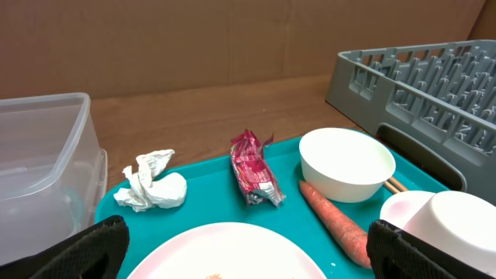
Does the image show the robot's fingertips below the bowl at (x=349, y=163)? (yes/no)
Yes
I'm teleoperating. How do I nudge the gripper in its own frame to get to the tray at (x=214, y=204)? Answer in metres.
Left 0.042 metres, then down 0.137 metres, then forward 0.173 metres
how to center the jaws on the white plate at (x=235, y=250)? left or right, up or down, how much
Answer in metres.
Left 0.013 metres, then down 0.137 metres
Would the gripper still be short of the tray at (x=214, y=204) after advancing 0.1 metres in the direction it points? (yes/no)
Yes
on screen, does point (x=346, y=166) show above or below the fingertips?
Above
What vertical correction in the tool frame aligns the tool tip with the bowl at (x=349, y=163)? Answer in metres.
Down 0.109 metres
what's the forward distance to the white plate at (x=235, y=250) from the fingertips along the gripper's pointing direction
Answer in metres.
0.105 metres
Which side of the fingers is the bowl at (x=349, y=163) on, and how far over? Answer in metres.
Right 0.138 metres
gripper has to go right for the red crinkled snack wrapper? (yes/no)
Yes
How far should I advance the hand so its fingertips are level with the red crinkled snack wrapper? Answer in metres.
0.194 metres
